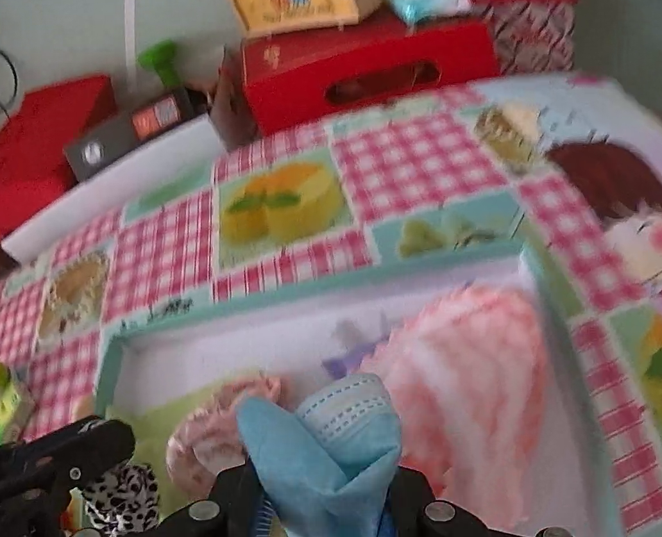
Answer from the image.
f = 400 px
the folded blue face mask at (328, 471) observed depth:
7 centimeters.
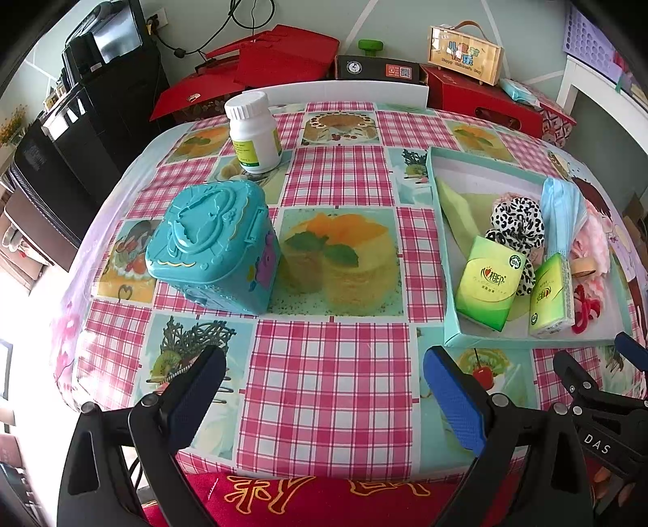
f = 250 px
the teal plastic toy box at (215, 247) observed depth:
13 centimeters.
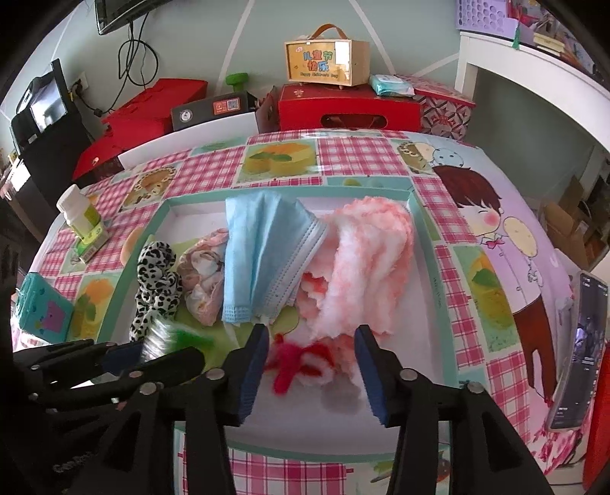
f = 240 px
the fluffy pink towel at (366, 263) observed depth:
14 centimeters.
